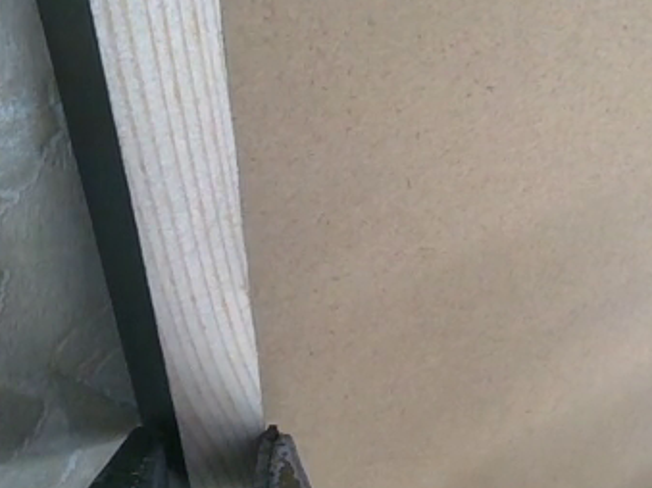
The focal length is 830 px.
Does the point at (175, 98) appear closer to the camera than the point at (299, 389) in this picture? -> yes
Need depth of the point at (577, 170) from the camera. Report lengths in meters. -> Its depth is about 0.19 m.
Could you work out the distance between the point at (299, 389) and the point at (43, 316)? Report lengths in meters. -> Somewhere around 0.06 m.
In three-dimensional space, how far apart are the point at (606, 54) and the point at (168, 187)? Report lengths in meters. -> Best guess: 0.10 m.
0.3 m: is the point at (64, 195) farther than that from the camera? -> no
